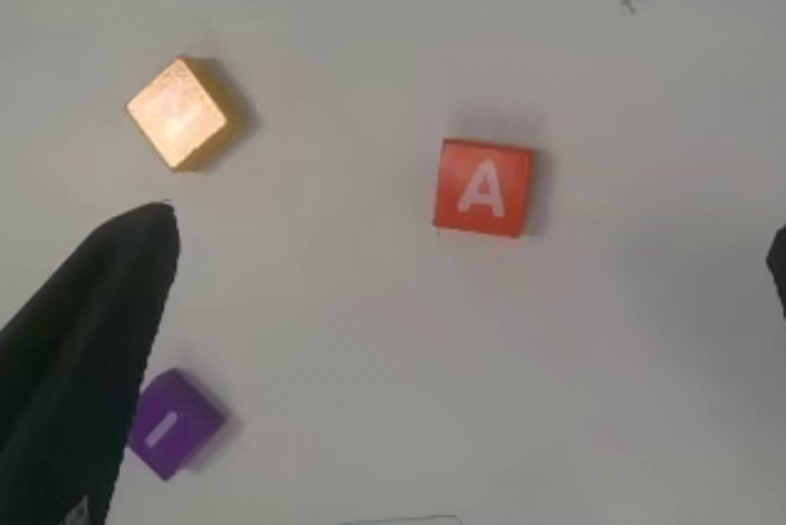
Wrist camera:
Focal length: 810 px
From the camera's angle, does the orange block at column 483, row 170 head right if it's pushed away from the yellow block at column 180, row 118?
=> yes
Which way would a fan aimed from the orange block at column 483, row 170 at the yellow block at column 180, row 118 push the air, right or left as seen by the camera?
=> left
